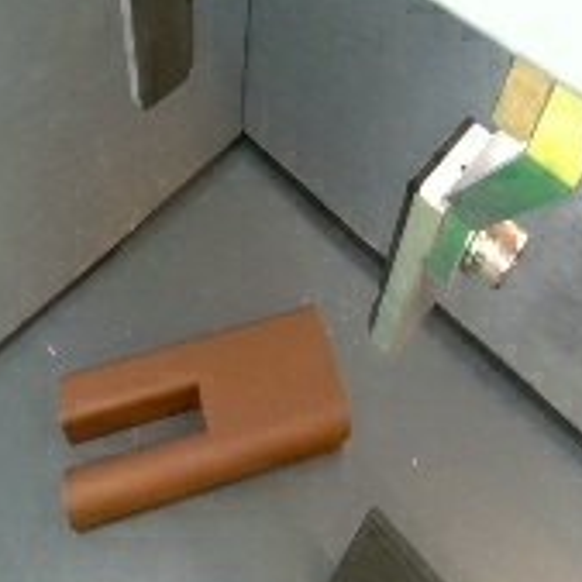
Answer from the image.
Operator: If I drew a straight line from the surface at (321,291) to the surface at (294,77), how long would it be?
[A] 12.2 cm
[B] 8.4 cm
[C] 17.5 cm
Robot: [A]
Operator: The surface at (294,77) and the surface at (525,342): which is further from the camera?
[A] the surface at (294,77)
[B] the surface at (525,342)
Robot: [A]
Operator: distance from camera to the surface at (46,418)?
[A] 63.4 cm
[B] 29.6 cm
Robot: [B]
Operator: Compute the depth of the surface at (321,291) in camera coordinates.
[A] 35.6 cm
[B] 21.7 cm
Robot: [A]
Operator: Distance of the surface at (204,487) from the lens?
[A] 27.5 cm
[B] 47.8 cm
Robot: [A]
